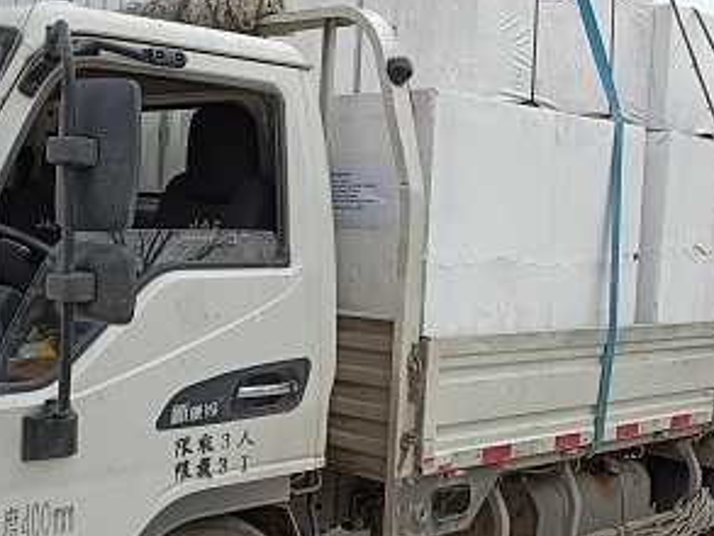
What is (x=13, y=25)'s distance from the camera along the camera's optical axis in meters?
3.08

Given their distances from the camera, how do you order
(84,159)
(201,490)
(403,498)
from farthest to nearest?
(403,498)
(201,490)
(84,159)

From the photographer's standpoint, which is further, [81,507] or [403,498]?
[403,498]

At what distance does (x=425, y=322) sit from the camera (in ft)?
12.8

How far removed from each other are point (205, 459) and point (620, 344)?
6.70ft

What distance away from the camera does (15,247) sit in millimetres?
3140

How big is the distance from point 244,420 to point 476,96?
4.84 ft

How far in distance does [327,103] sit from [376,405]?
3.49 feet

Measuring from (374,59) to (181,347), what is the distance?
1.53 meters

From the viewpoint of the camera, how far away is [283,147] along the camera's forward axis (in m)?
3.68

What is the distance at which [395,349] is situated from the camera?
12.5 feet

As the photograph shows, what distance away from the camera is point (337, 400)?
3938mm

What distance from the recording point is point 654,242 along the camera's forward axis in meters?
5.02

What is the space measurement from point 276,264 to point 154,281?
46 cm

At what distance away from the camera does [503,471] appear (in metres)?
4.37

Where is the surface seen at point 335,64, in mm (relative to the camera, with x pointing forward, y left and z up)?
(4343, 86, 751)

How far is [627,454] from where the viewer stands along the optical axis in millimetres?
5532

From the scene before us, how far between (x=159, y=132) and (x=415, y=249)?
1163 mm

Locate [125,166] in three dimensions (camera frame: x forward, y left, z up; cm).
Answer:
(285, 57, 25)

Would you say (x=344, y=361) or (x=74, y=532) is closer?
(x=74, y=532)

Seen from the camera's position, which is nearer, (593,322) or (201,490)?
(201,490)

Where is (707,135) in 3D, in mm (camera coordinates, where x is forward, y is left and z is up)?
(5598, -1621, 613)

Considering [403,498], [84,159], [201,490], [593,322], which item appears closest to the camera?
[84,159]
